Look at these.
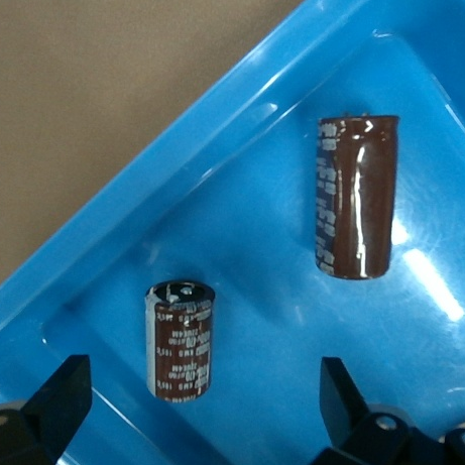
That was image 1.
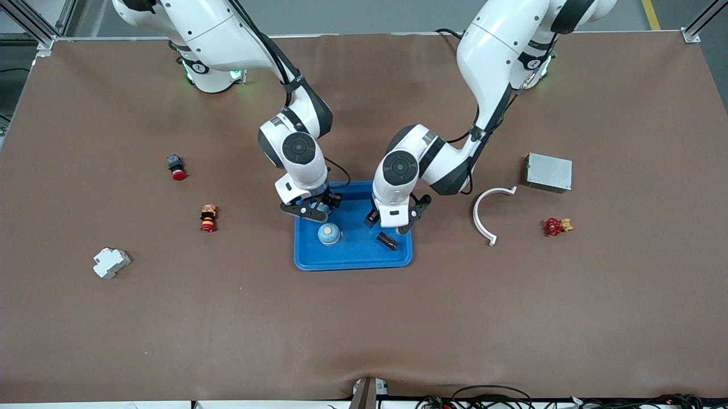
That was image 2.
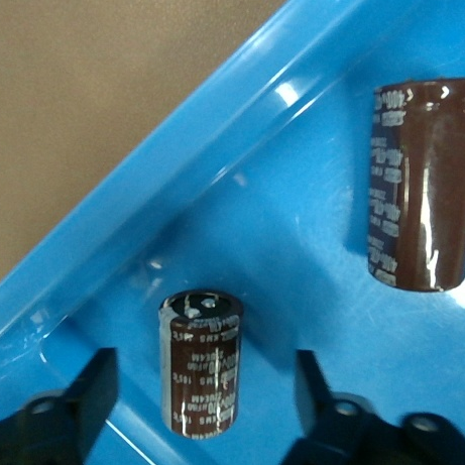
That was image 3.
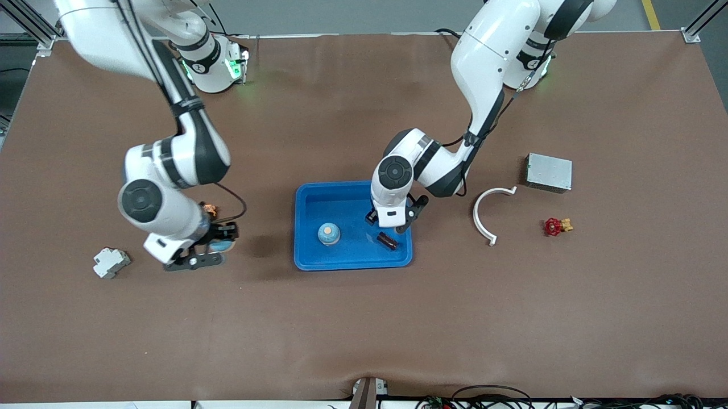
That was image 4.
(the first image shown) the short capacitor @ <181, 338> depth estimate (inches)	6.2
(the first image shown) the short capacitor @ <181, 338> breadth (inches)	1.1
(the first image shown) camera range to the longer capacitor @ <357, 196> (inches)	5.5
